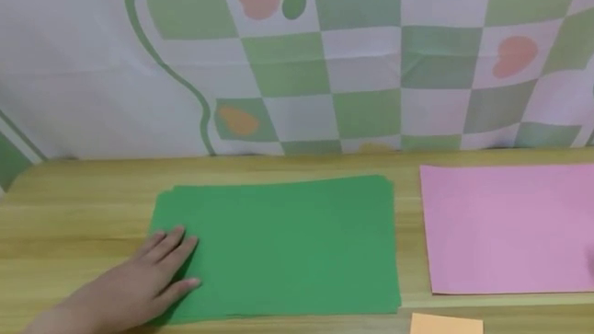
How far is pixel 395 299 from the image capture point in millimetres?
456

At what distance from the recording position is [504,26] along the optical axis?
0.447 meters

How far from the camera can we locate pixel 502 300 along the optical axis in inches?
16.69

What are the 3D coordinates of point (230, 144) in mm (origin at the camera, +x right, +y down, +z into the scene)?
(-91, -32, 664)

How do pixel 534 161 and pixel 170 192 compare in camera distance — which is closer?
pixel 534 161

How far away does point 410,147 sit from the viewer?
62.3 cm

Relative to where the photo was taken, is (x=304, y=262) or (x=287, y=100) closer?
(x=304, y=262)

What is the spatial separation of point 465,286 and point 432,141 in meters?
0.244

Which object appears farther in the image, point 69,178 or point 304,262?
point 69,178

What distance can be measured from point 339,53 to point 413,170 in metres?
0.194

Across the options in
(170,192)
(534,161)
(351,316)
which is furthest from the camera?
(170,192)

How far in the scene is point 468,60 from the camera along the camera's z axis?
1.593 ft

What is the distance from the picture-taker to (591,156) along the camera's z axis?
0.560 metres

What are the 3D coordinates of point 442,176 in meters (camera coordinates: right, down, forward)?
(0.192, 0.012, 0.568)

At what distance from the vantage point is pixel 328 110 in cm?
58.3

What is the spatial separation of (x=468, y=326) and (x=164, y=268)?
13.18 inches

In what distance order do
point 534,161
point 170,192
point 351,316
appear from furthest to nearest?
point 170,192 > point 534,161 > point 351,316

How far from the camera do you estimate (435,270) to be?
0.473 meters

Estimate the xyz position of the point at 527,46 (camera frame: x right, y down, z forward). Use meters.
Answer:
(0.248, -0.146, 0.467)

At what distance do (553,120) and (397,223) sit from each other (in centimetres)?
26.4

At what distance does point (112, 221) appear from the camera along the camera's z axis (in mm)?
620

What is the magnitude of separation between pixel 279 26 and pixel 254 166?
0.232 m

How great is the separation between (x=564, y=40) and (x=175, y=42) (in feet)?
1.383
